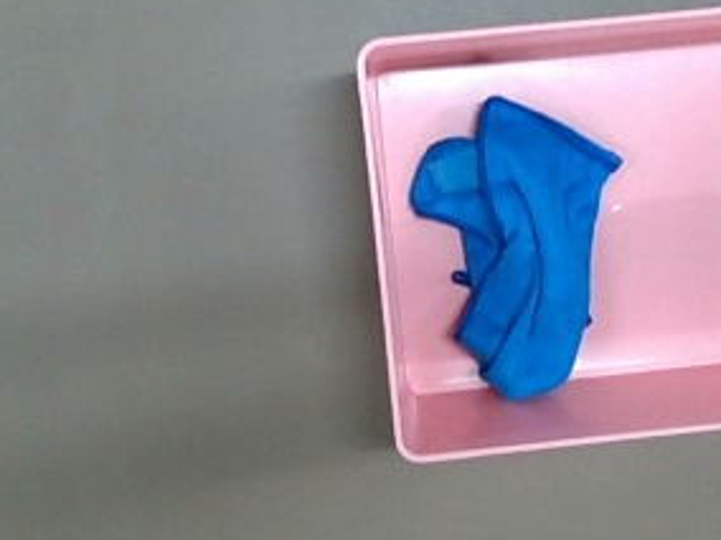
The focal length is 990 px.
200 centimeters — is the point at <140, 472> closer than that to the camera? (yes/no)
Yes.
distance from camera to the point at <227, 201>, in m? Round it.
0.64 meters.
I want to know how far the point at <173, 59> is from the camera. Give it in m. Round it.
0.63 meters.
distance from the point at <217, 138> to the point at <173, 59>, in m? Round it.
0.06 meters.
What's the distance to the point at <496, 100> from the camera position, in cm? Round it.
62 centimeters.
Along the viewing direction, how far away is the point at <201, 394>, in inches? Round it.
26 inches.
